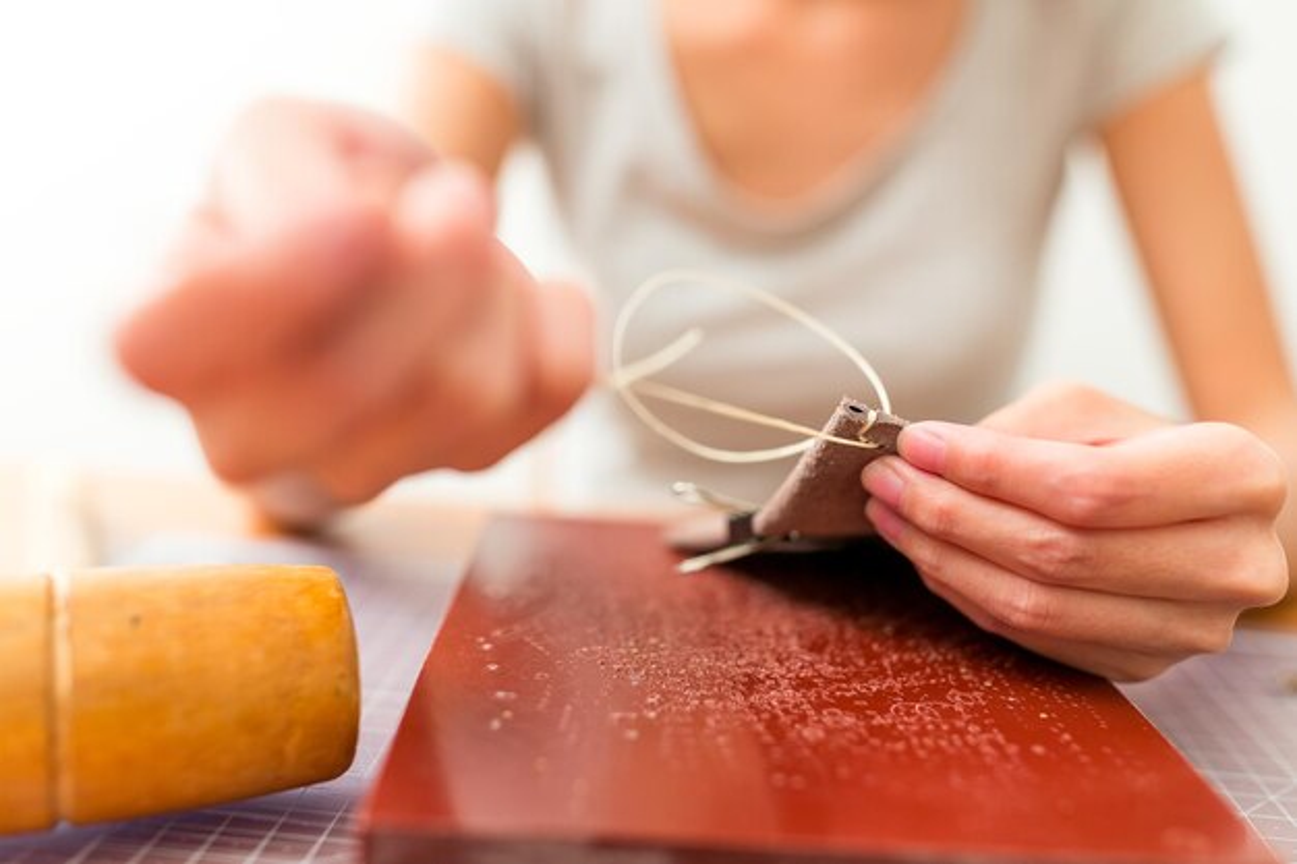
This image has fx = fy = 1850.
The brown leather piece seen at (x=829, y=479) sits 37.3 cm from the camera.
